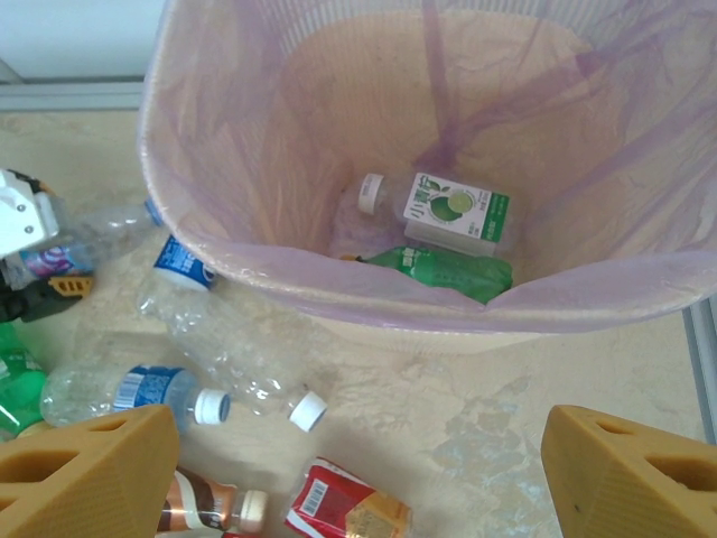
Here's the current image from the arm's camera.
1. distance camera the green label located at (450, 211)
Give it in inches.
17
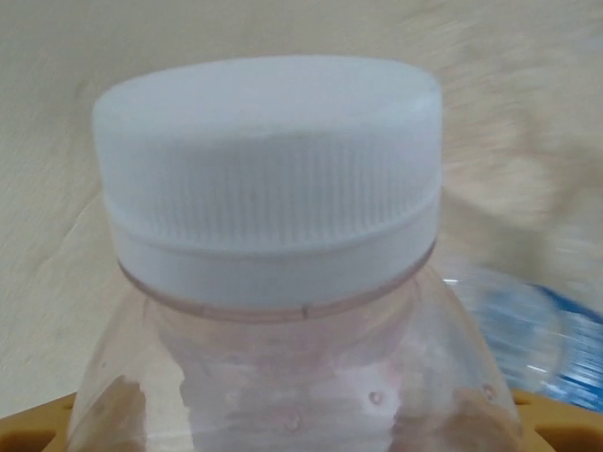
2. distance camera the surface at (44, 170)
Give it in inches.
7
